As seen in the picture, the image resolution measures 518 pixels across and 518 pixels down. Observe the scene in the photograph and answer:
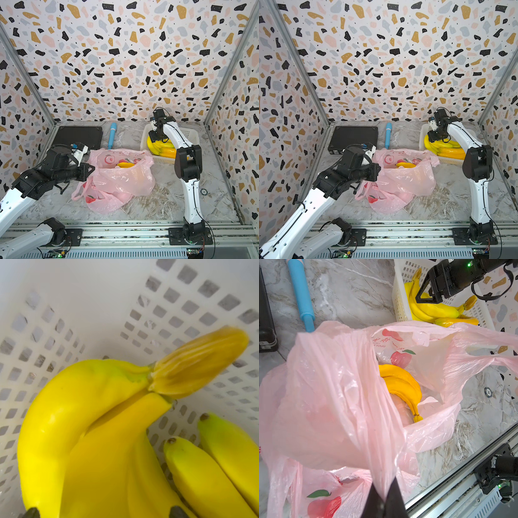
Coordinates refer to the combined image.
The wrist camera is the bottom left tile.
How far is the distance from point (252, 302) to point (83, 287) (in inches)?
2.82

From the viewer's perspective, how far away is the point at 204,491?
0.439 ft

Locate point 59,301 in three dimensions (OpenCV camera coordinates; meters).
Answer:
(-0.032, -0.036, 0.092)

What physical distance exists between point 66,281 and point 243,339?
0.079m

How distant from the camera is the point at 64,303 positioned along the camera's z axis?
0.097 metres

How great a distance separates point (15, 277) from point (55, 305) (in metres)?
0.023

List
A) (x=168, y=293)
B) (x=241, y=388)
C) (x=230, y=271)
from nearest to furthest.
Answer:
(x=230, y=271)
(x=168, y=293)
(x=241, y=388)

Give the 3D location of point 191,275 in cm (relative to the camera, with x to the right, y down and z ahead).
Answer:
(2.6, -4.5, 9.6)

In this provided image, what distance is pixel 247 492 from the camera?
0.141 metres

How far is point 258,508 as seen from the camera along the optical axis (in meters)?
0.143

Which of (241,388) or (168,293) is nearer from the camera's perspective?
(168,293)

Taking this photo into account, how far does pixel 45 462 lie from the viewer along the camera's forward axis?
99 mm

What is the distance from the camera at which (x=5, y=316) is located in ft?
0.232

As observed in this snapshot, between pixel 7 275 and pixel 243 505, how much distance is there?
171mm

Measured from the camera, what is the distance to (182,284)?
9.9 centimetres

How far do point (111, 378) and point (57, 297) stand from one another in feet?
0.135

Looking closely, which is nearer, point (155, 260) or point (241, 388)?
point (155, 260)

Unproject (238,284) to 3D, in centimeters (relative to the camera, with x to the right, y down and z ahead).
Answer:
(4.2, -3.8, 9.0)

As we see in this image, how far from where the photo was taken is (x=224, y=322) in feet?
0.351

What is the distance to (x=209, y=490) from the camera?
0.134 m

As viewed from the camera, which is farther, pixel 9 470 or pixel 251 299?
pixel 9 470

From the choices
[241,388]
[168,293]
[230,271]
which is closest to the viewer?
[230,271]

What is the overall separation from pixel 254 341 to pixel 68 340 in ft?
0.315
